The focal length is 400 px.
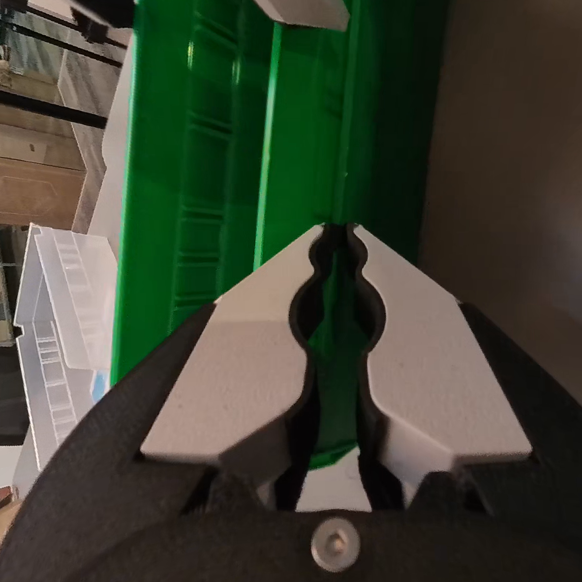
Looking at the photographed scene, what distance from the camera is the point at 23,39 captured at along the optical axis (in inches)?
174.65

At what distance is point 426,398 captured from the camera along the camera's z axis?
7.1 centimetres

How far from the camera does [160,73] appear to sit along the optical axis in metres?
0.19

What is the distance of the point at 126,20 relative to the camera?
176 millimetres

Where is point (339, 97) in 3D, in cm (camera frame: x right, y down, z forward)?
(1.9, -7.0, 13.7)

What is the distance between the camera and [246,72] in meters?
0.21

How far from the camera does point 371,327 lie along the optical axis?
0.10 m

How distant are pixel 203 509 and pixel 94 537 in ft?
0.05

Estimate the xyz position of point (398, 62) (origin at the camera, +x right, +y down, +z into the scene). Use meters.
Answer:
(0.049, -0.101, 0.164)

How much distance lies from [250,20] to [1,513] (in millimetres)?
842

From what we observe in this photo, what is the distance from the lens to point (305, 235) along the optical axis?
0.12 metres

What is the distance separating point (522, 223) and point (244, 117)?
15.4 cm

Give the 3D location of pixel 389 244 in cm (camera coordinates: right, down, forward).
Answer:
(5.0, -2.3, 18.7)

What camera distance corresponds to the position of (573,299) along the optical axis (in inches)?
6.43

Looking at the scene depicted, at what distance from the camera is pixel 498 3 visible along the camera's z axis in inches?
7.18

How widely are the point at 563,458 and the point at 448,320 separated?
0.04 m
